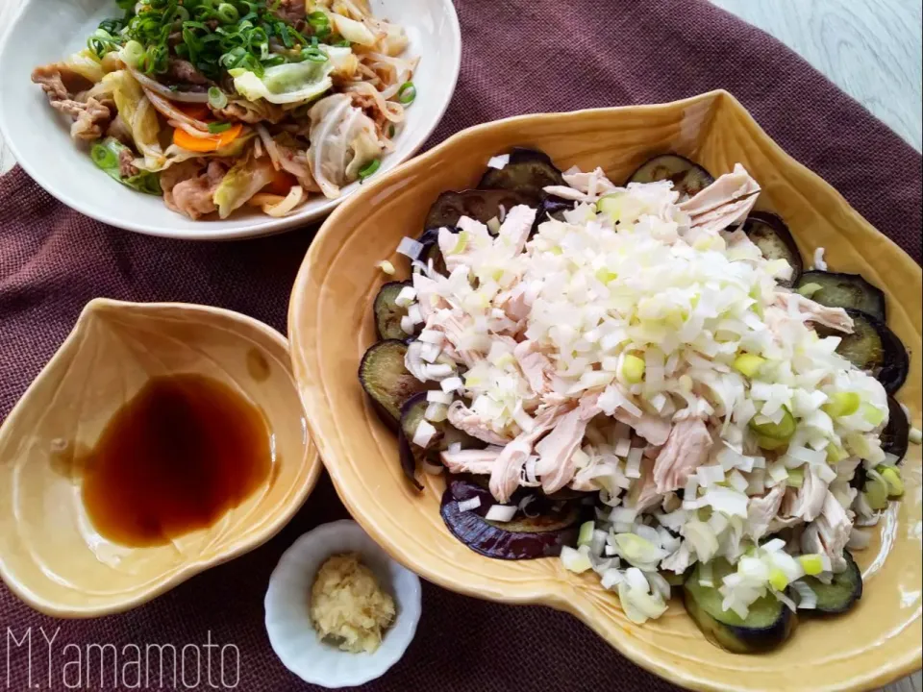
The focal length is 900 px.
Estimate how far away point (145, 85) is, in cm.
40.0
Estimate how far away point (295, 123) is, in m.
0.406
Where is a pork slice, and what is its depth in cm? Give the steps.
Location: (87, 116)
Edges: (51, 106), (111, 121)
Apparent size = sqrt((111 - 51)^2 + (121 - 106)^2) = 62 px
Real size: about 2.7 cm
Depth = focal length * real size / apparent size = 900 * 2.7 / 62 = 39.2 cm
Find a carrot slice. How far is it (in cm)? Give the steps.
Location: (208, 140)
Edges: (173, 142), (239, 135)
Apparent size = sqrt((239 - 173)^2 + (142 - 135)^2) = 66 px
Real size: about 2.9 cm
Depth = focal length * real size / apparent size = 900 * 2.9 / 66 = 39.5 cm
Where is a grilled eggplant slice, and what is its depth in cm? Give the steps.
Location: (508, 532)
Edges: (440, 512), (576, 539)
Apparent size = sqrt((576 - 440)^2 + (539 - 512)^2) = 139 px
Real size: about 4.9 cm
Depth = focal length * real size / apparent size = 900 * 4.9 / 139 = 31.7 cm
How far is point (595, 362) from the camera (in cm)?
31.4
